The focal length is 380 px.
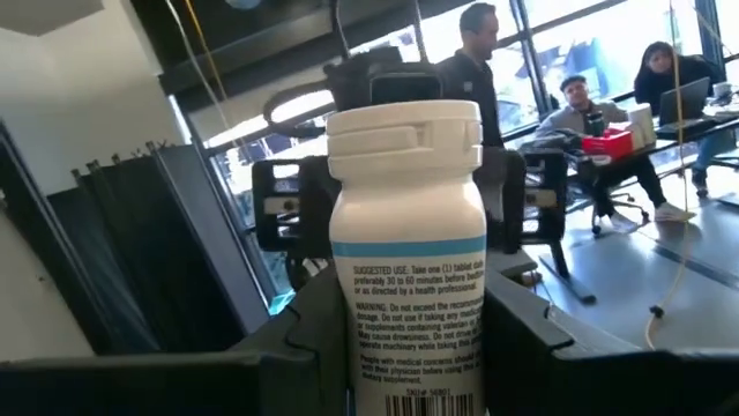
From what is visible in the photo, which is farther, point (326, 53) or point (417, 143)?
point (326, 53)

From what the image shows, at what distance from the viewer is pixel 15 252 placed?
2.459 metres

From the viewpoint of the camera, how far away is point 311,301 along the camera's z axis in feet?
0.252

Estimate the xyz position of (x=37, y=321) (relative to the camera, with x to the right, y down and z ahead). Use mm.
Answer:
(-2225, 743, 2439)

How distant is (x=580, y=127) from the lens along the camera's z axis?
9.065 ft

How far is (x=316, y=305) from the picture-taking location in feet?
0.246

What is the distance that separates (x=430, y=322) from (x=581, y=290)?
110.42 inches

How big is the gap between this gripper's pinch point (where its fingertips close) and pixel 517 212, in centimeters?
12.5

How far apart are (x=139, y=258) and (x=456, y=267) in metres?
3.219

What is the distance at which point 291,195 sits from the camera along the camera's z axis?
0.732ft

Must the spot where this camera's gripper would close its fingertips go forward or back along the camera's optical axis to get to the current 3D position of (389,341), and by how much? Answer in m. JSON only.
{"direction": "back", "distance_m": 0.029}

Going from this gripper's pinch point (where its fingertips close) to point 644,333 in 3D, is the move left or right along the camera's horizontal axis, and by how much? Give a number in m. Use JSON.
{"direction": "right", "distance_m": 1.405}

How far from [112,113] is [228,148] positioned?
1.020 metres

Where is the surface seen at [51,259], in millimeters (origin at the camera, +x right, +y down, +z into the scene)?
(-2232, 349, 2549)

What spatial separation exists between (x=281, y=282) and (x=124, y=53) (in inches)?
99.85

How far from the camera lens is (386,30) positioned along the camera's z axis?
12.201ft

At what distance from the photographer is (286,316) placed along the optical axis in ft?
0.231

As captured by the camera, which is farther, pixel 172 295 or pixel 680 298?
pixel 172 295

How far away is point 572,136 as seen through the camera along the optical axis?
2.634 metres

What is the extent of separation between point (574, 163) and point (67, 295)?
349.7cm

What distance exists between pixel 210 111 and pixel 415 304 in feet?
13.963

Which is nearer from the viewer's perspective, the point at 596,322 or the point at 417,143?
the point at 417,143

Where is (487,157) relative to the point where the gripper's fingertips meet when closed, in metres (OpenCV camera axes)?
(0.052, -0.047, 0.099)

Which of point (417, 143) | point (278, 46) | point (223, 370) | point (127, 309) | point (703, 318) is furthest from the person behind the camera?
point (278, 46)

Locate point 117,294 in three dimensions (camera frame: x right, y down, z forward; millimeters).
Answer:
(-1926, 635, 2763)

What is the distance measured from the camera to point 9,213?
246.0cm

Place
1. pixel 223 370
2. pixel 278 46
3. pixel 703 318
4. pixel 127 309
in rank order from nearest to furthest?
pixel 223 370 < pixel 703 318 < pixel 127 309 < pixel 278 46
